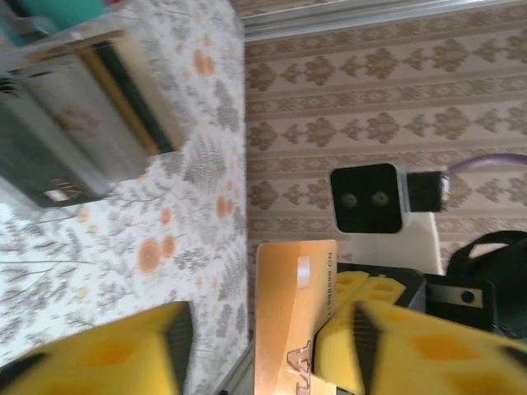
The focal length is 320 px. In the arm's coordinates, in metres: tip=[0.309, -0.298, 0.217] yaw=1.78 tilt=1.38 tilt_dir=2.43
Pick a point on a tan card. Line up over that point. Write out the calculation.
Tan card: at (290, 296)
Going straight down, the gripper lands at: (269, 315)
Gap right in the picture ≈ 0.008 m
Gap up in the picture ≈ 0.004 m
Picture right, in the arm's axes = (cos(yaw), sin(yaw)) = (cos(1.78), sin(1.78)) = (-0.208, 0.978)
Picture up, in the arm's axes = (-sin(yaw), cos(yaw)) = (-0.978, -0.208)
Move = gap right × picture right + gap up × picture up = 0.008 × (-0.208, 0.978) + 0.004 × (-0.978, -0.208) = (-0.006, 0.007) m
Target = tip + move = (0.309, -0.298) + (-0.006, 0.007) = (0.303, -0.291) m
Length of the move = √((-0.006)² + 0.007²) = 0.009 m
Lined up already (within 0.02 m)? 0.009 < 0.02, so yes
